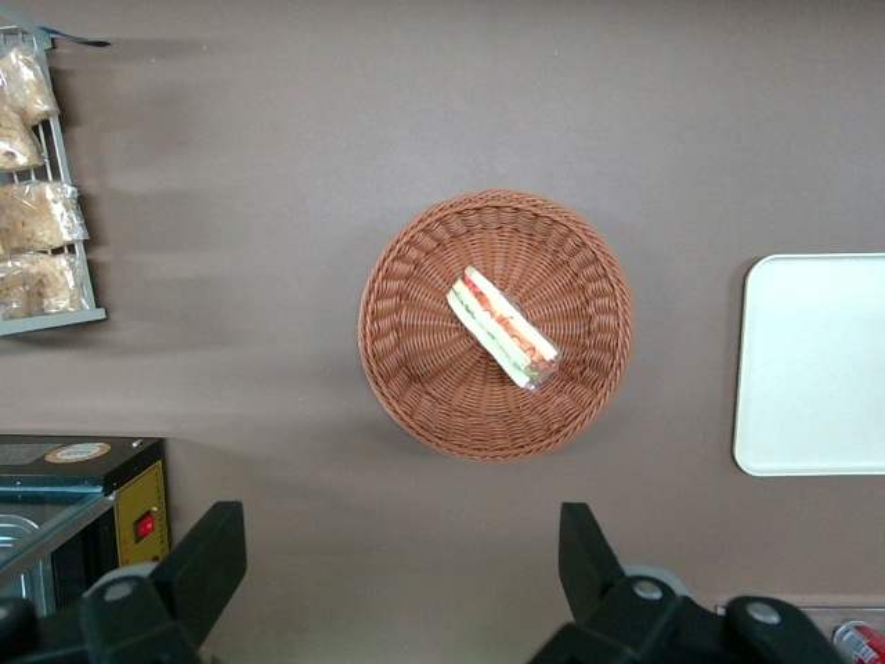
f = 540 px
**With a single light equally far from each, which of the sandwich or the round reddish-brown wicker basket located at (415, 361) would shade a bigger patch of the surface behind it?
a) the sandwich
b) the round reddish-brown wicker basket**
b

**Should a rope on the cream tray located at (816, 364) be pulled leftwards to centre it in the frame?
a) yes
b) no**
a

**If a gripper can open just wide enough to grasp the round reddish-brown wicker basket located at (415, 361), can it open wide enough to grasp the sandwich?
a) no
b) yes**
b

